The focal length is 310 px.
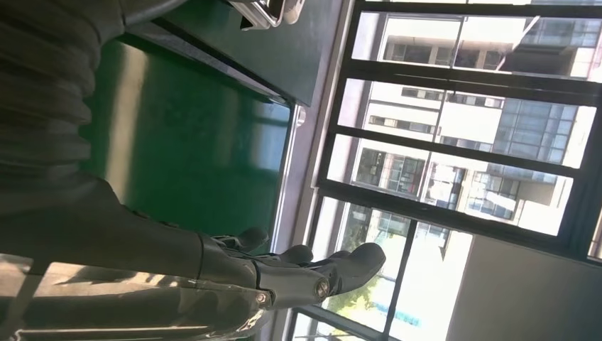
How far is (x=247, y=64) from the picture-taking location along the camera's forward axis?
568 millimetres

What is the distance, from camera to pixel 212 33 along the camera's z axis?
462 millimetres

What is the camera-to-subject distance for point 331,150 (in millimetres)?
2998

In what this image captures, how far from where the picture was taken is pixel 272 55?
0.65 metres
